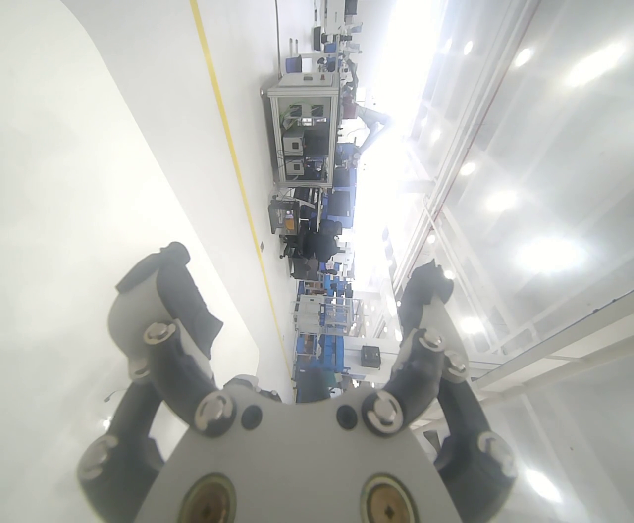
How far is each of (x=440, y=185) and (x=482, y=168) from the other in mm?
1065

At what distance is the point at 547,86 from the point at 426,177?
105.48 inches

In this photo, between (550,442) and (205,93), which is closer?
(205,93)

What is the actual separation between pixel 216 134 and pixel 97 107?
1.608 m

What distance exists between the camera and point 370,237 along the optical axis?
6.741 m

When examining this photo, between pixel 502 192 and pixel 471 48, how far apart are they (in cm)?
346.1

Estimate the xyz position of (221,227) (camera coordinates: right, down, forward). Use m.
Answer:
(-0.704, -0.275, 1.854)

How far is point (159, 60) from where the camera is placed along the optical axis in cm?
112.1

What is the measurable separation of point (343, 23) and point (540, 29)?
13.491ft

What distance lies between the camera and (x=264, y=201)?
296.5cm

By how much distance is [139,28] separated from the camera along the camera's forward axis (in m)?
1.010

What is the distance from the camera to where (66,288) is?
0.251 metres

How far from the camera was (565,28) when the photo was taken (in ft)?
10.569

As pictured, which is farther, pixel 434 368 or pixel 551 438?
pixel 551 438

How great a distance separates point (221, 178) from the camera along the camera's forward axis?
70.60 inches

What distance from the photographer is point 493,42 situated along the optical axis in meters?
4.319

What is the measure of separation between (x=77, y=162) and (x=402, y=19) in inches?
312.15

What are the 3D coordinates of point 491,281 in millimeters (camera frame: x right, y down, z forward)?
(3662, 416, 4339)

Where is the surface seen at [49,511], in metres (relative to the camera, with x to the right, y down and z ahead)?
(-0.263, 0.259, 0.227)

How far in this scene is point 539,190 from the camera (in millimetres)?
3405

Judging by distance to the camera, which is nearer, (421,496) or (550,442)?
(421,496)

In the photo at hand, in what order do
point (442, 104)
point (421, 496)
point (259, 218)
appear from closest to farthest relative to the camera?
point (421, 496)
point (259, 218)
point (442, 104)

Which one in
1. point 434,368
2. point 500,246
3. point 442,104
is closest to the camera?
point 434,368
